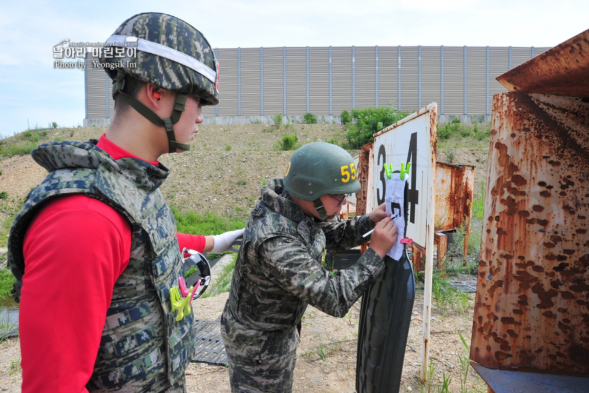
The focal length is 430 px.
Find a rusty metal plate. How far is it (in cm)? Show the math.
Position in the image: (453, 195)
Endpoints: (449, 230), (456, 165)
Apparent size = sqrt((456 - 449)^2 + (230 - 165)^2) = 65 px
Physical size ≈ 68.0 cm
Distance from the camera = focal length * physical size / apparent size = 430 * 68.0 / 65 = 449.8 cm
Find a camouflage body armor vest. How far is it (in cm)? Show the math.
Position in the image: (250, 275)
Endpoints: (259, 329), (280, 179)
Apparent size = sqrt((280 - 259)^2 + (329 - 179)^2) = 151 px
Physical size ≈ 54.1 cm
Distance from the camera = focal length * physical size / apparent size = 430 * 54.1 / 151 = 154.1 cm
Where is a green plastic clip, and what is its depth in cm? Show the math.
Position in the image: (181, 302)
Endpoints: (176, 286), (181, 319)
Apparent size = sqrt((181 - 176)^2 + (319 - 286)^2) = 33 px
Physical size ≈ 8.4 cm
Distance from the camera = focal length * physical size / apparent size = 430 * 8.4 / 33 = 109.5 cm
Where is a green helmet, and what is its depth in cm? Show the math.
Position in the image: (163, 64)
Endpoints: (118, 26), (215, 104)
Apparent size = sqrt((215 - 118)^2 + (104 - 26)^2) = 124 px
Physical size ≈ 32.4 cm
Distance from the camera = focal length * physical size / apparent size = 430 * 32.4 / 124 = 112.4 cm
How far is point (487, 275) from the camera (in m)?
1.212
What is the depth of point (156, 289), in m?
1.021
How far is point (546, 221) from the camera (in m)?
1.165
